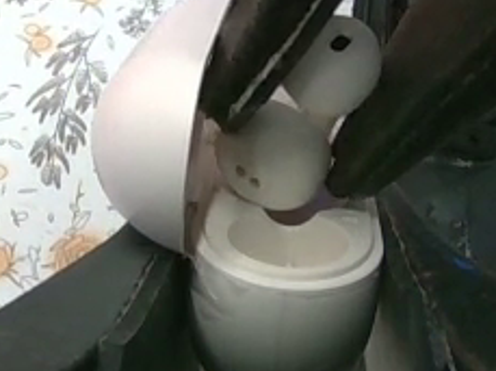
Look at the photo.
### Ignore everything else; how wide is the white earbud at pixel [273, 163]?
1.4 centimetres wide.

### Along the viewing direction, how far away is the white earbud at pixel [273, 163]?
It's roughly 11.0 centimetres from the lens.

